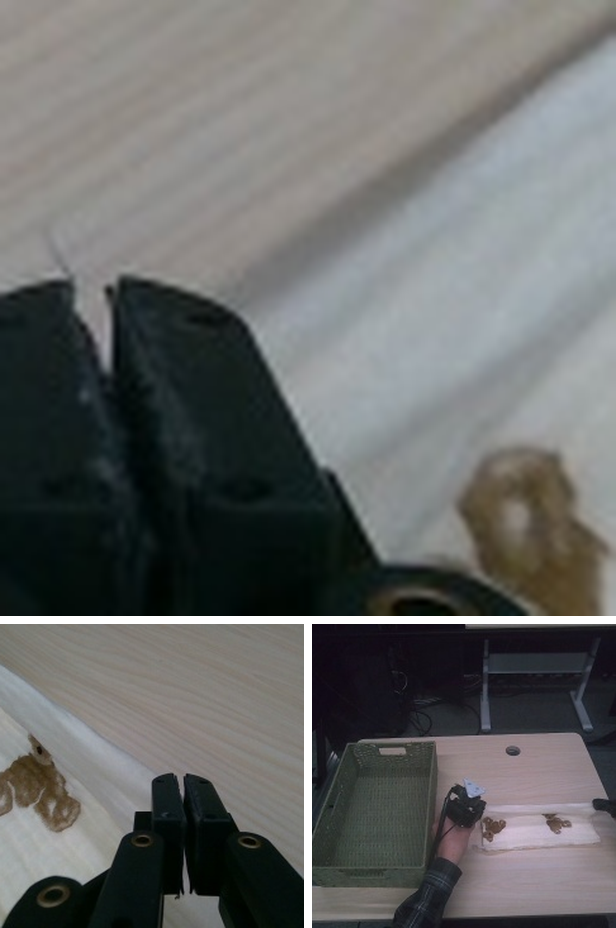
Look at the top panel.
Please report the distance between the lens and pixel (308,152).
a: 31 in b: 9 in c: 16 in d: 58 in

b

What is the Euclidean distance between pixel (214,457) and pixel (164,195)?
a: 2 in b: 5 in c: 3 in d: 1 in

b

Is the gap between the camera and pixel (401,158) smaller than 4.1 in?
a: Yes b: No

b

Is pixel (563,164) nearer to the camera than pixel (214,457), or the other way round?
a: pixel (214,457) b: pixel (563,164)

a

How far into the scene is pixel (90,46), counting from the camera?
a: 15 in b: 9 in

b

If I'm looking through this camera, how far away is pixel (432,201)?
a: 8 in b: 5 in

a

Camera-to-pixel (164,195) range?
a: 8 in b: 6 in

a

